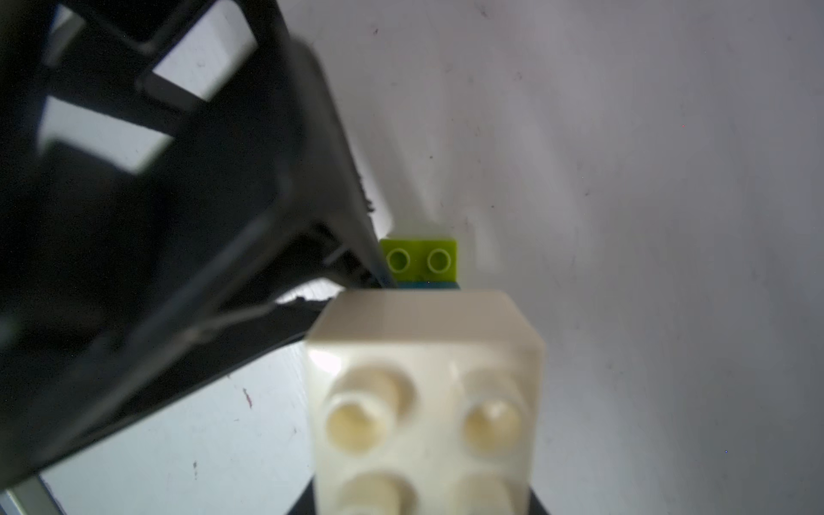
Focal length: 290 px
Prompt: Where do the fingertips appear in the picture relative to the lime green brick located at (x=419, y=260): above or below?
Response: Below.

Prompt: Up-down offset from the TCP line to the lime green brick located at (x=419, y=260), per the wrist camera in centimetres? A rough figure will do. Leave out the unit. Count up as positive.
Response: 3

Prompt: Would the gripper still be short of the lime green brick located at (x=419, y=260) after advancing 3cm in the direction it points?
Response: Yes.

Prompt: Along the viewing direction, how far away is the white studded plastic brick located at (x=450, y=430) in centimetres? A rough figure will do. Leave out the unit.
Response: 5

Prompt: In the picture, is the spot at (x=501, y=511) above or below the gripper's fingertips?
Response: Below.

